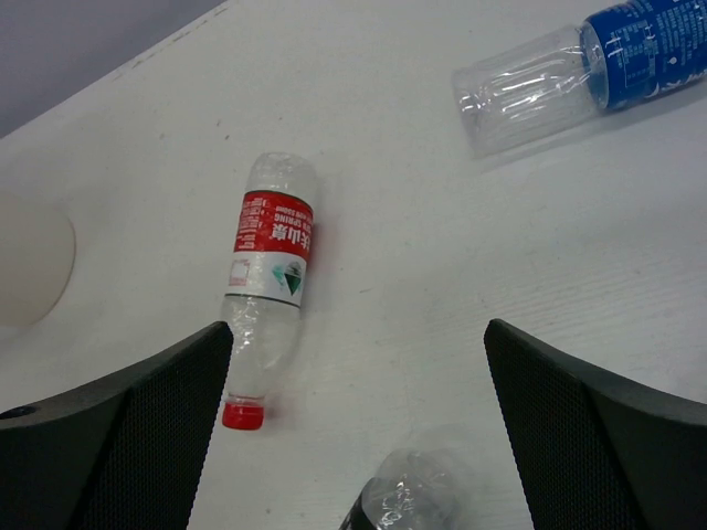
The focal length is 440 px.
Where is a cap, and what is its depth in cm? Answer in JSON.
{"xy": [239, 416], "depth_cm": 33.0}
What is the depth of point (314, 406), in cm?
35.3
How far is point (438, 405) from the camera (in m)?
0.313
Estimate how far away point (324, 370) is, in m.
0.358
